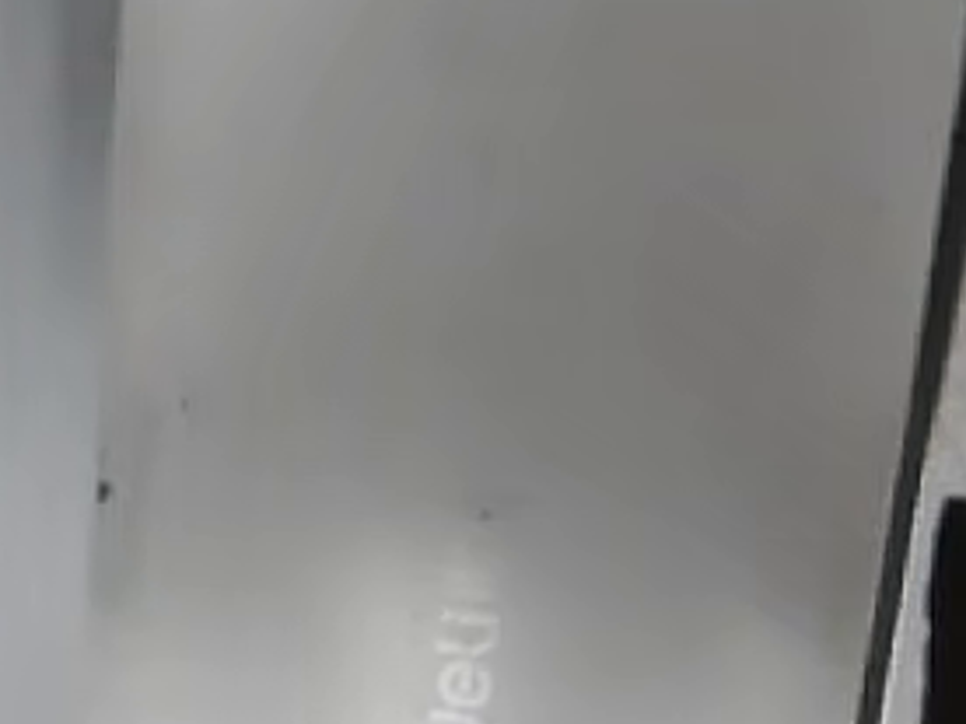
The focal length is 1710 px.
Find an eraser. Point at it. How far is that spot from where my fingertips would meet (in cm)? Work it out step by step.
Where the fingertips would meet: at (411, 625), depth ≈ 12.1 cm
Eraser: at (509, 505), depth ≈ 13.8 cm
Forward = object depth - fingertip depth = 13.8 - 12.1 = 1.7 cm
Right of the fingertips ≈ 0.8 cm
Down from the fingertips ≈ -0.6 cm
Straight-line distance = √(forward² + right² + down²) = √(1.7² + 0.8² + (-0.6)²) = 2.0 cm
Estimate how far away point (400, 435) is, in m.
0.14
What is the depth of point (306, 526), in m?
0.14
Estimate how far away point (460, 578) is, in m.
0.14
